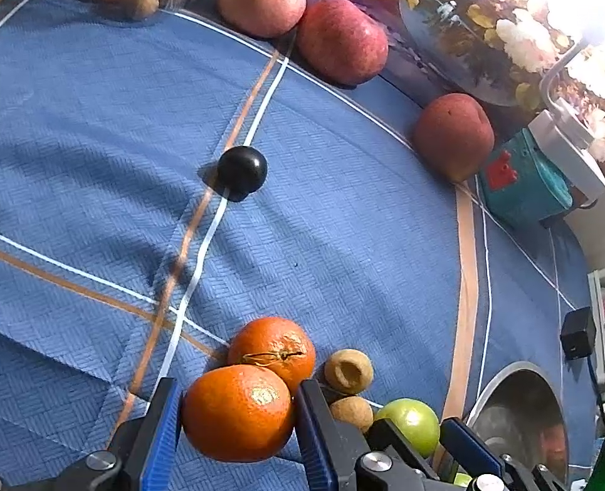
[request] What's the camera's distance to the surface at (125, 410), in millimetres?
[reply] 141 mm
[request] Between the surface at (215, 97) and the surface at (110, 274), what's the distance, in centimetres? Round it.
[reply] 14 cm
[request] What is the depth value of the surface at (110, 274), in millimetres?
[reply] 161 mm
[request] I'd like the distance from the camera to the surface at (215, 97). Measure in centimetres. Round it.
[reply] 24 cm
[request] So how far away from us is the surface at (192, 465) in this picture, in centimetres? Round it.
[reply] 15 cm
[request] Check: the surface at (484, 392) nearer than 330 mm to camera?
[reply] yes
